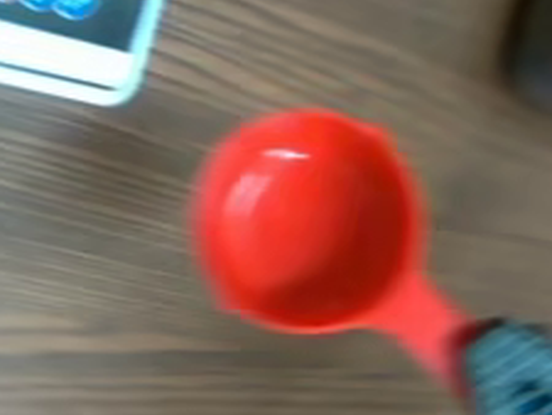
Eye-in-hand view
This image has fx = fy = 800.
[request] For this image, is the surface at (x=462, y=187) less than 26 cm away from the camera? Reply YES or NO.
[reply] NO
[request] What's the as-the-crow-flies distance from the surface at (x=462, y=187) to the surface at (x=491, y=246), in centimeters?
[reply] Just about 4.4 cm.
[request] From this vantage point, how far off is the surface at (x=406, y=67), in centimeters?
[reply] Roughly 41.7 cm from the viewpoint.
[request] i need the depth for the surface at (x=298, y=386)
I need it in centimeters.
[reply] Roughly 43.5 cm from the viewpoint.
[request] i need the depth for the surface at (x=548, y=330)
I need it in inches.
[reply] 20.4 in or so.
